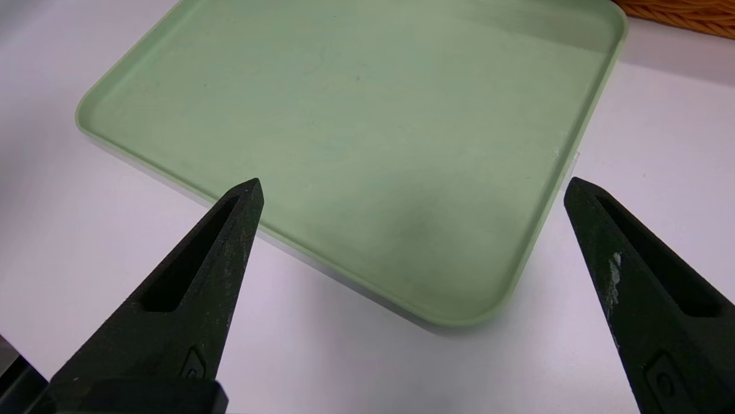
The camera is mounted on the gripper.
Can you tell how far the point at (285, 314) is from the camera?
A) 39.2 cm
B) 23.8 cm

B)

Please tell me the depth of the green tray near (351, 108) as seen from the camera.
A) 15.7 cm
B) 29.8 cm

B)

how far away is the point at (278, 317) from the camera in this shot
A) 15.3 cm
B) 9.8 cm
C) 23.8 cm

C)

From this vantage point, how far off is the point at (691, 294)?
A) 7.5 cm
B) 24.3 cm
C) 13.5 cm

A)

